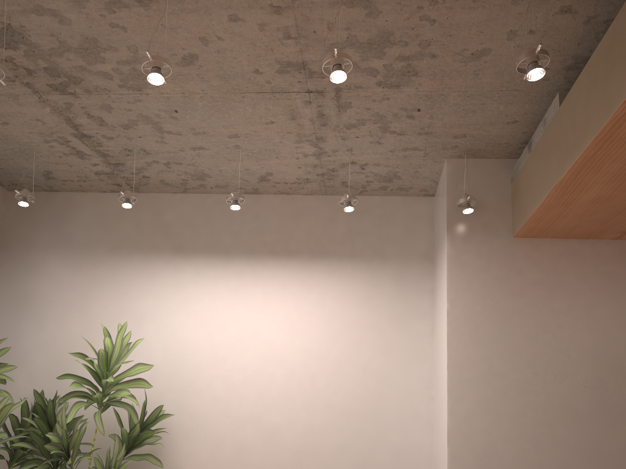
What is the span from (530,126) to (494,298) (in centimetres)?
115

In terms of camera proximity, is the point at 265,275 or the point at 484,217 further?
the point at 265,275

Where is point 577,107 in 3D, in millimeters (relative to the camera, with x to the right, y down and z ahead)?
(1302, -622, 2744)

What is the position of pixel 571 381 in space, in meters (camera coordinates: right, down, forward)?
(1.69, 0.96, 3.47)

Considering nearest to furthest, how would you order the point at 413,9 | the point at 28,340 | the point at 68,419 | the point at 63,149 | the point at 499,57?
1. the point at 413,9
2. the point at 499,57
3. the point at 68,419
4. the point at 63,149
5. the point at 28,340

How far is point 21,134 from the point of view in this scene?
4.07 meters

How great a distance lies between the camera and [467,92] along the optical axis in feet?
10.8

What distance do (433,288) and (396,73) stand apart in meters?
1.97

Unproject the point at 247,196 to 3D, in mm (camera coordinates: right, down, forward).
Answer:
(-589, -338, 4910)

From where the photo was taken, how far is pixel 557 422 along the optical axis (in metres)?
3.40

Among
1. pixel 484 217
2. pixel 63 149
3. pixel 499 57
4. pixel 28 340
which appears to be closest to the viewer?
pixel 499 57

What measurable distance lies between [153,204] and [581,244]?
3541mm

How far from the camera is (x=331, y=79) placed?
2.42 metres

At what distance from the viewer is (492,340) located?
3.60 meters

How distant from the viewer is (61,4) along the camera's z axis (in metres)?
2.78

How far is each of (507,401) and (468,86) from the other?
6.55ft

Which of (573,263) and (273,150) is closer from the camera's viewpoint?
(573,263)

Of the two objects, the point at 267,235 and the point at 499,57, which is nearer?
the point at 499,57

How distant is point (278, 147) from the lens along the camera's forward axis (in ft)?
13.3

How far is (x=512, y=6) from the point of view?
2629mm

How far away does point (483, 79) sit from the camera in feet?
10.4

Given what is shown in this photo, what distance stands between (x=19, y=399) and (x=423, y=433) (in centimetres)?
341

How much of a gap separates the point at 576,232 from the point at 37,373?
4421 mm
